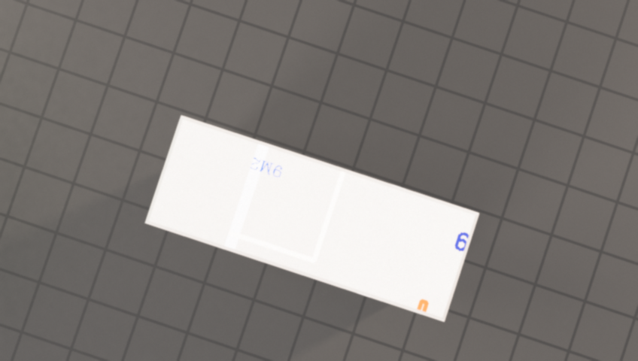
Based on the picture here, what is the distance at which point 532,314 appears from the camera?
12.64 inches

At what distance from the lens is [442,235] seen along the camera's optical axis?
0.759 ft

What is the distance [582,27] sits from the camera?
0.325m

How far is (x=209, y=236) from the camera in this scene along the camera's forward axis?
23.1 centimetres

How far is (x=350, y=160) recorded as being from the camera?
0.323 meters

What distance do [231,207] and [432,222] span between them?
0.045 meters

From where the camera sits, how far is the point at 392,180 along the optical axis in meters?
0.323

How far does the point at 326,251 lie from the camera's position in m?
0.231

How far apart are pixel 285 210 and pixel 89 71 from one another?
120mm

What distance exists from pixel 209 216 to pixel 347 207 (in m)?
0.031

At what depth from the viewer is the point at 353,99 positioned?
32.4cm

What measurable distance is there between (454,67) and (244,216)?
11.9 centimetres

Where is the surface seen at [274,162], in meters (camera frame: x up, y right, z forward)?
(0.004, -0.010, 0.232)

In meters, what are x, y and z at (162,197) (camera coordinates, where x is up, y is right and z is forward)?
(-0.004, -0.035, 0.232)

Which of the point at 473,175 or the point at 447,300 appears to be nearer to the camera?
the point at 447,300

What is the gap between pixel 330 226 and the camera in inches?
9.11

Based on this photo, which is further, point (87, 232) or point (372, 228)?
point (87, 232)

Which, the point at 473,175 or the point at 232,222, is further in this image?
the point at 473,175

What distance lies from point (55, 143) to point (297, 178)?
0.121 metres

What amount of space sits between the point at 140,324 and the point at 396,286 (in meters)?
0.118

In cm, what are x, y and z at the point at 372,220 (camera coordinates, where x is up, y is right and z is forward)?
(-0.9, 1.2, 23.1)
